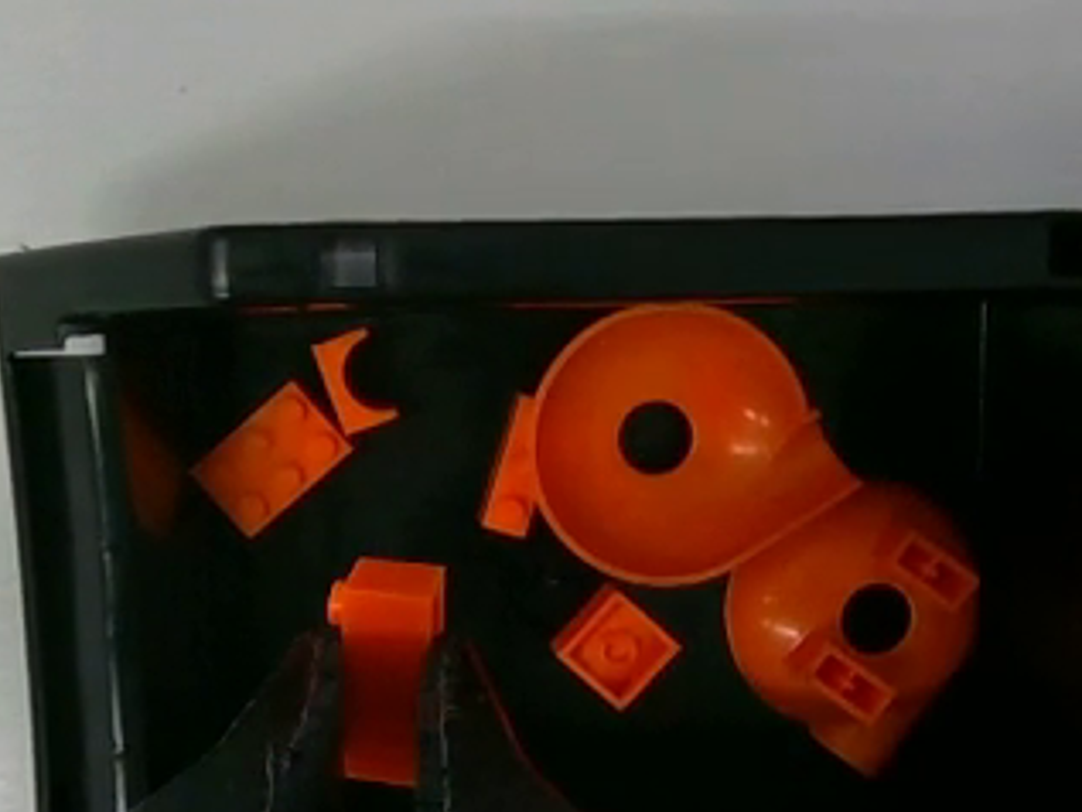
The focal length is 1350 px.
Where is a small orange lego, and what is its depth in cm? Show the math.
Pixel: (387, 609)
Endpoints: (385, 561), (385, 783)
Size in pixels = 783 − 561 = 222 px
Physical size ≈ 2.4 cm
Distance from the camera = focal length × physical size ÷ size in pixels = 1350 × 2.4 ÷ 222 = 14.6 cm
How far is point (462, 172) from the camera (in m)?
0.235
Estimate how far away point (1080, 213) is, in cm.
16.4
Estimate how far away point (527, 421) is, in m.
0.228
